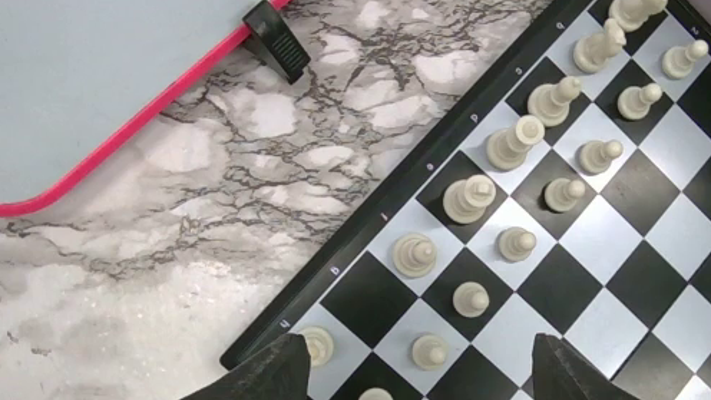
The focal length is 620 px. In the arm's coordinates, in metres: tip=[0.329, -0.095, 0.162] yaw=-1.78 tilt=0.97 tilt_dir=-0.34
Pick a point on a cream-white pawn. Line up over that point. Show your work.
Cream-white pawn: pixel (681, 58)
Spot straight below the gripper: (374, 337)
Offset right in the image ~ 0.148 m
Offset up in the image ~ 0.135 m
Image right, in the arm's axes = (cos(yaw), sin(yaw)) = (cos(-1.78), sin(-1.78)) = (-0.208, -0.978)
Image up, in the arm's axes = (-sin(yaw), cos(yaw)) = (0.978, -0.208)
Move = offset right * image right + offset up * image up = 0.148 * (-0.208, -0.978) + 0.135 * (0.978, -0.208) = (0.101, -0.173) m
Goal = tip + move = (0.329, -0.095) + (0.101, -0.173) = (0.430, -0.268) m
Distance to move = sqrt(0.101**2 + (-0.173)**2) = 0.200 m
Lined up to begin with (within 0.02 m)? 0.200 >= 0.02, so no
